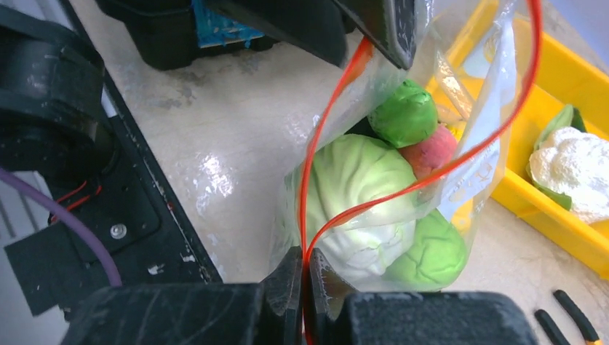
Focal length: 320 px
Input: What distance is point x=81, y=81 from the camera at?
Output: 0.214 meters
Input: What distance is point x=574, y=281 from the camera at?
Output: 0.373 meters
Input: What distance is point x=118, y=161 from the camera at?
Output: 0.313 meters
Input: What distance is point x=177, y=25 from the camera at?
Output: 0.281 meters
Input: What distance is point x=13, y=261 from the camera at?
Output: 0.269 meters
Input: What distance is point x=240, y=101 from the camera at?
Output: 0.369 meters
